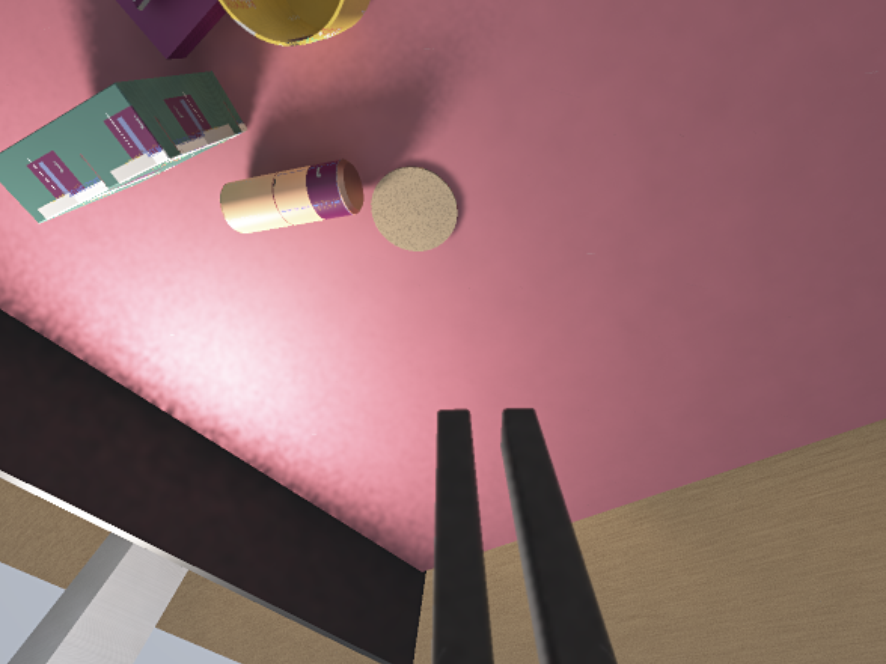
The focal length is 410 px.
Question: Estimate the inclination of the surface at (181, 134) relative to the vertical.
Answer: approx. 0 deg

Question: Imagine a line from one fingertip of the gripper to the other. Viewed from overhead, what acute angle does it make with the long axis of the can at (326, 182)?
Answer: approx. 11 deg

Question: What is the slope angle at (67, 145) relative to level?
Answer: approx. 0 deg

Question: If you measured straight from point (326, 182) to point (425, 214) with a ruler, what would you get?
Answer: approx. 10.6 cm

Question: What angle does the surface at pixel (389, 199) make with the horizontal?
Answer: approx. 0 deg

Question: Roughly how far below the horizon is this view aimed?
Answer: approx. 52 deg

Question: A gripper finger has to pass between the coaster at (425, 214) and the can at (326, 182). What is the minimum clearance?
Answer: approx. 0.9 cm

